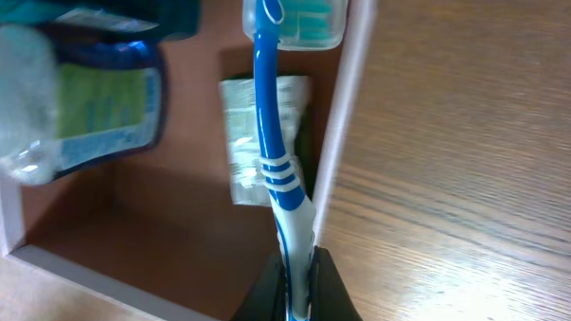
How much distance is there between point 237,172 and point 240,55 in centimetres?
8.3

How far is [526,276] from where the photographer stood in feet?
0.667

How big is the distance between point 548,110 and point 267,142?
0.184 meters

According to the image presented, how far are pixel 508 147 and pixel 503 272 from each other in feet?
0.284

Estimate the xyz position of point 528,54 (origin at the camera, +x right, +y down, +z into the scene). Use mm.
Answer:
(139, -60, 172)

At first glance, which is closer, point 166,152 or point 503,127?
point 503,127

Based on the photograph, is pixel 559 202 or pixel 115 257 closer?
pixel 559 202

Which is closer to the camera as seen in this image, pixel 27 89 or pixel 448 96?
pixel 27 89

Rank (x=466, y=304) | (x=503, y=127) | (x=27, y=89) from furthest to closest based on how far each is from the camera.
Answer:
(x=466, y=304) → (x=503, y=127) → (x=27, y=89)

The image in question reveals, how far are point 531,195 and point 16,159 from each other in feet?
0.967

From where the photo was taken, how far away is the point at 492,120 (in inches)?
7.30

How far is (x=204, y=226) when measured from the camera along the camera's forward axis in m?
0.261

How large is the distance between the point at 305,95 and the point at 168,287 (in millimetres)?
155

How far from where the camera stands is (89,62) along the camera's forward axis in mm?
167

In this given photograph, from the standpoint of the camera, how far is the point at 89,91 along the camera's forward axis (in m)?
0.167

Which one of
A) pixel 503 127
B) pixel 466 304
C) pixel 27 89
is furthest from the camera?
pixel 466 304

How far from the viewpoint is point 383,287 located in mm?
233

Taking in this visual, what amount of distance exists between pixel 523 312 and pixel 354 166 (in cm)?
15.3

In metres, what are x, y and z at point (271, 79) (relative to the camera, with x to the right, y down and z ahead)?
(-0.004, -0.022, 0.084)

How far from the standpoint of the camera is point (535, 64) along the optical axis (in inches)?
6.80

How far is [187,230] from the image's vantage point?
0.869ft

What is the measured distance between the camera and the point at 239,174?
202 millimetres

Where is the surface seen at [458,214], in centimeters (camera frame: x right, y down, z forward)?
(11.6, 3.6, 20.4)
